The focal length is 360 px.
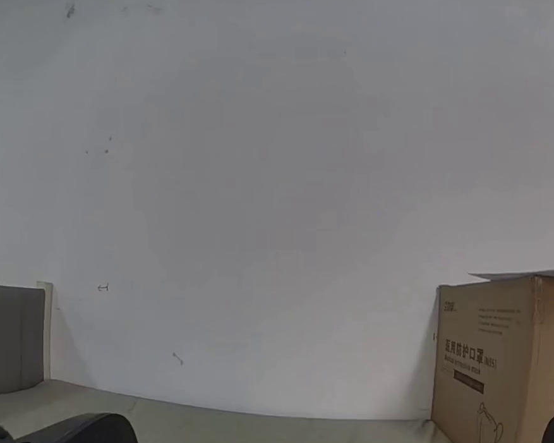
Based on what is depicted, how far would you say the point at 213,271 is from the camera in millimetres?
1267

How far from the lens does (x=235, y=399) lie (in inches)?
45.67

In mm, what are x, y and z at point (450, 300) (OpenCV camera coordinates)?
(568, 259, 1068)

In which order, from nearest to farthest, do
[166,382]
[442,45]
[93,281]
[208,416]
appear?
[208,416], [166,382], [93,281], [442,45]

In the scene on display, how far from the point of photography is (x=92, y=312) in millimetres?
1269

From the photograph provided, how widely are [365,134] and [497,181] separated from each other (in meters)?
0.574

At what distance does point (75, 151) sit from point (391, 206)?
134.2 cm

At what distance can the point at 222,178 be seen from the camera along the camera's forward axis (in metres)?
1.337

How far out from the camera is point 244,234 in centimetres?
128.6

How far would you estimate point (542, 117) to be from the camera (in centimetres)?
129.9

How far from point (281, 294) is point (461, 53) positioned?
4.364 feet

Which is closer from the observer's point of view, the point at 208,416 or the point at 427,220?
the point at 208,416

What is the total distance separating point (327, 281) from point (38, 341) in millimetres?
1151

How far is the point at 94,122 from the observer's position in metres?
1.445

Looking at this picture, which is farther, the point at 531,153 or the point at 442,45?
the point at 442,45

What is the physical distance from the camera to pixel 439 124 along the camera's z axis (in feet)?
4.339

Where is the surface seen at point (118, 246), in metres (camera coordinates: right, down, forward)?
(-0.616, 0.088, 1.315)

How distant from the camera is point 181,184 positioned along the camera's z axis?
1.345m

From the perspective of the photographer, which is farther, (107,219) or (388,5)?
(388,5)

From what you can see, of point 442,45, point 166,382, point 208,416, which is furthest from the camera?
point 442,45

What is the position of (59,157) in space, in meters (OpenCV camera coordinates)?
(-0.980, -0.294, 1.425)

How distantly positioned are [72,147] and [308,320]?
1.240 meters

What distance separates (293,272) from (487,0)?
5.666 ft
